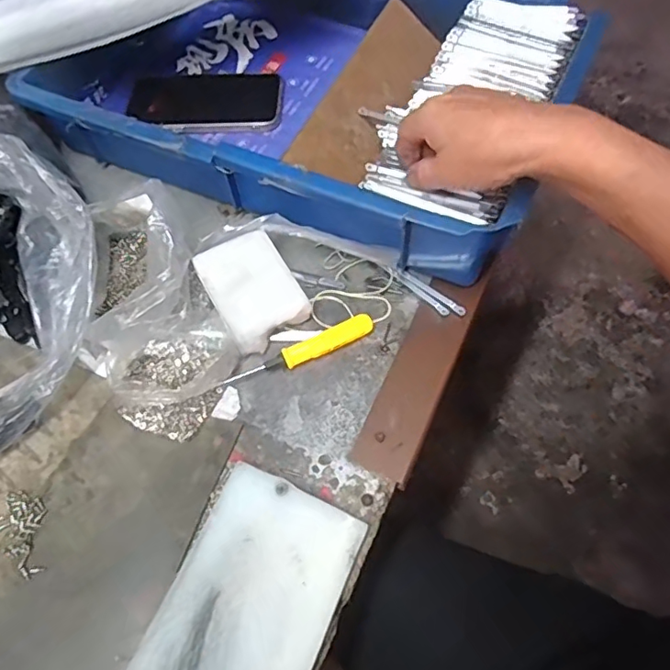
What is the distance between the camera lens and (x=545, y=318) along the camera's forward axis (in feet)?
3.661

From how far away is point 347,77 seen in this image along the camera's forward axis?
1.514ft

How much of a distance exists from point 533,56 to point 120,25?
1.106 ft

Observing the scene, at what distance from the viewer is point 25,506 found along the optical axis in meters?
0.351

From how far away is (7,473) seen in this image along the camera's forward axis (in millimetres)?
364

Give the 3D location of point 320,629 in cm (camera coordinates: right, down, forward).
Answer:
(-0.8, 16.6, 30.9)

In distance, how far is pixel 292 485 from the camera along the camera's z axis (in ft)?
1.143

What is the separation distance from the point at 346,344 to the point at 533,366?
77.1 cm

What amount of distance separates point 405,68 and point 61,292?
0.356 meters

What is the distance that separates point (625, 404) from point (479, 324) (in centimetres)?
29.7

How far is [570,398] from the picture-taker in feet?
3.386

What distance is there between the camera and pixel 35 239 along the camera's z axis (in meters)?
0.404

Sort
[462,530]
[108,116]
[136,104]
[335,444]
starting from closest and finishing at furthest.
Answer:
[335,444] < [108,116] < [136,104] < [462,530]

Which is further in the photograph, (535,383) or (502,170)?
(535,383)

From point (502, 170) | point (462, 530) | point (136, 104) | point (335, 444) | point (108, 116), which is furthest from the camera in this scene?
point (462, 530)

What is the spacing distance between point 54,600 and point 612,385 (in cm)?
99.4

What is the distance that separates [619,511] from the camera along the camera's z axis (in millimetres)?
932

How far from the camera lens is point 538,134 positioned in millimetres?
306

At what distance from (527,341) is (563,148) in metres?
0.840

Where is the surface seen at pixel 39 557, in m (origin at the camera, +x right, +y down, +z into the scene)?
(-0.185, 0.140, 0.338)

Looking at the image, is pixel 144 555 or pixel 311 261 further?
pixel 311 261

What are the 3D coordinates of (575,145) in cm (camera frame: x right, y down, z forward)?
(12.9, -10.2, 29.9)
